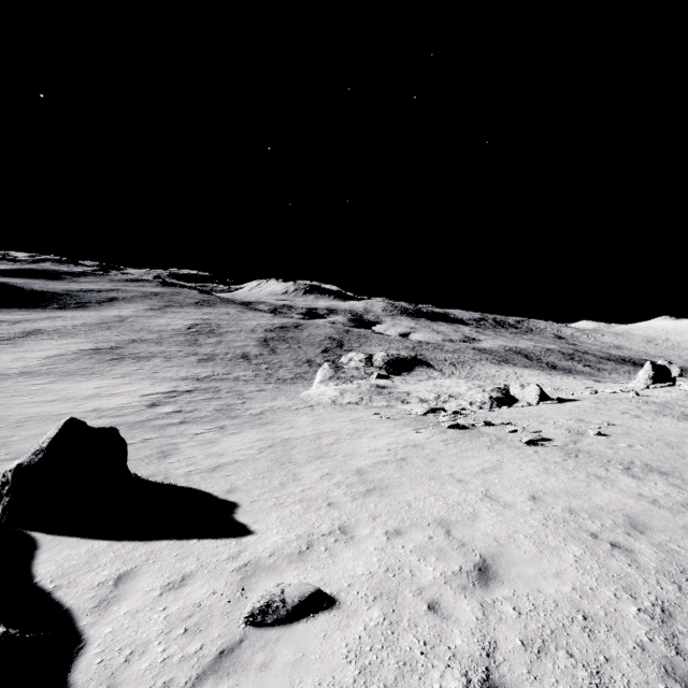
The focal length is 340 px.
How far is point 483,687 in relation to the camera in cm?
374

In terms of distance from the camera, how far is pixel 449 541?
6836mm

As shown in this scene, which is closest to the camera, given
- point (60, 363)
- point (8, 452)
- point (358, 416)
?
point (8, 452)

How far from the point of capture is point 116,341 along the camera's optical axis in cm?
6412

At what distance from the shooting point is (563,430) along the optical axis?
17250 mm

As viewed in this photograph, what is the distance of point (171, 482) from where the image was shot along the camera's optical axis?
10.8m

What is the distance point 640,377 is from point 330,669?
42640 millimetres

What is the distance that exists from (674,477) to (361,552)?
1011cm

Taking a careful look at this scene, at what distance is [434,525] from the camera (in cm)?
756

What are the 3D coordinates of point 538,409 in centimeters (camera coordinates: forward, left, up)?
(2641, -1489, -499)

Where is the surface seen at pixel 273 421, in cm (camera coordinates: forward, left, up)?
(2144, 439, -486)

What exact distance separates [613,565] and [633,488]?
491cm

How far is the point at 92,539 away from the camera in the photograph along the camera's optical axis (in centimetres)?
737

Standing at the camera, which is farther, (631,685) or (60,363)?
(60,363)

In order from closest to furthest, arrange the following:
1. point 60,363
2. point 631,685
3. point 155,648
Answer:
1. point 631,685
2. point 155,648
3. point 60,363

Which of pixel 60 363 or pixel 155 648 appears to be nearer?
pixel 155 648

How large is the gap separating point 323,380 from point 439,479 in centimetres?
3515

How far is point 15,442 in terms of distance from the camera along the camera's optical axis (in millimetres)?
15703

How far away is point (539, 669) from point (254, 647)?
3.40m

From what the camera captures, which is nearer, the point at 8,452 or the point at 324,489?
the point at 324,489

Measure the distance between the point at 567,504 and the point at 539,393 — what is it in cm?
2478

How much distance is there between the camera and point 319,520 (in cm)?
797

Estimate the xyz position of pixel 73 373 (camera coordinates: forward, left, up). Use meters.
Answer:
(40.06, 31.49, -3.44)
